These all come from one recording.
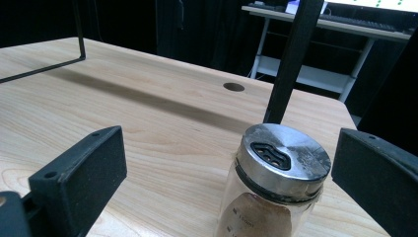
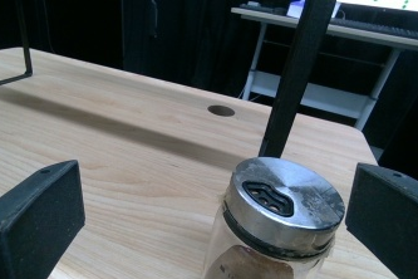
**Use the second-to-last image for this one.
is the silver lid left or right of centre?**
right

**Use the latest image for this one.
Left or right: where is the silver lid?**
right

